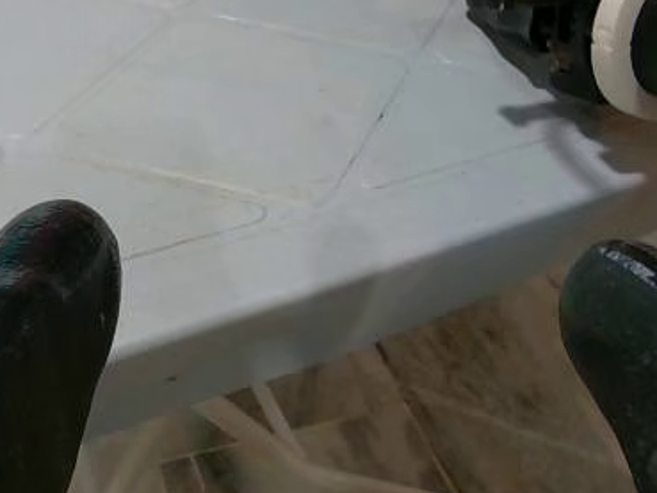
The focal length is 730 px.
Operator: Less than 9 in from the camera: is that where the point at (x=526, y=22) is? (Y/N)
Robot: N
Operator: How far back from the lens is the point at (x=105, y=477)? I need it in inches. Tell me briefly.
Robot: 34.3 in, roughly.
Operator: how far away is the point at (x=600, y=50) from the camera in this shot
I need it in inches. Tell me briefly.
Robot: Around 9.9 in.
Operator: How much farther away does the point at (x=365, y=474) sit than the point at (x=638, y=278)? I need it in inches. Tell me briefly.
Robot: Depth difference is 33.4 in.
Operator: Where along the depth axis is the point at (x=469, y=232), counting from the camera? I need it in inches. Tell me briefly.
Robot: I'd say 9.6 in.
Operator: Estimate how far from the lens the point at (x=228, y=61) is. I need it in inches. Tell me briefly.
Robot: Somewhere near 11.9 in.
